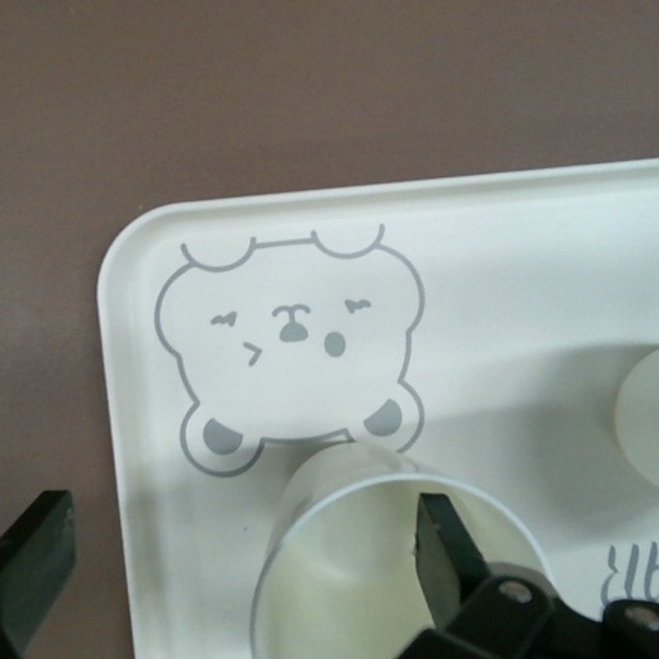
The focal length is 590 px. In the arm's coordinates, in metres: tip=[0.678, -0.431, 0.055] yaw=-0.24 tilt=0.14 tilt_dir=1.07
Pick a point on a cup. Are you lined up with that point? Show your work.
Cup: pixel (339, 590)
Where the gripper would land: (249, 474)
Error right in the image ≈ 0.033 m
Error up in the image ≈ -0.042 m
Image right, in the arm's axes = (cos(yaw), sin(yaw)) = (cos(-0.24), sin(-0.24)) = (0.971, -0.238)
Image up, in the arm's axes = (-sin(yaw), cos(yaw)) = (0.238, 0.971)
Move = error right · image right + error up · image up = 0.033 · (0.971, -0.238) + (-0.042) · (0.238, 0.971) = (0.022, -0.049) m
Target = tip + move = (0.678, -0.431) + (0.022, -0.049) = (0.700, -0.480) m
Distance to move = √(0.022² + (-0.049)²) = 0.054 m
Lined up (within 0.02 m)? 0.054 ≥ 0.02, so no
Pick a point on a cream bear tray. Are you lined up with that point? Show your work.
Cream bear tray: pixel (459, 324)
Where the gripper would land: (249, 474)
Error right in the image ≈ 0.082 m
Error up in the image ≈ 0.056 m
Image right, in the arm's axes = (cos(yaw), sin(yaw)) = (cos(-0.24), sin(-0.24)) = (0.971, -0.238)
Image up, in the arm's axes = (-sin(yaw), cos(yaw)) = (0.238, 0.971)
Move = error right · image right + error up · image up = 0.082 · (0.971, -0.238) + 0.056 · (0.238, 0.971) = (0.093, 0.035) m
Target = tip + move = (0.678, -0.431) + (0.093, 0.035) = (0.771, -0.396) m
Distance to move = √(0.093² + 0.035²) = 0.099 m
Lined up (within 0.02 m)? 0.099 ≥ 0.02, so no
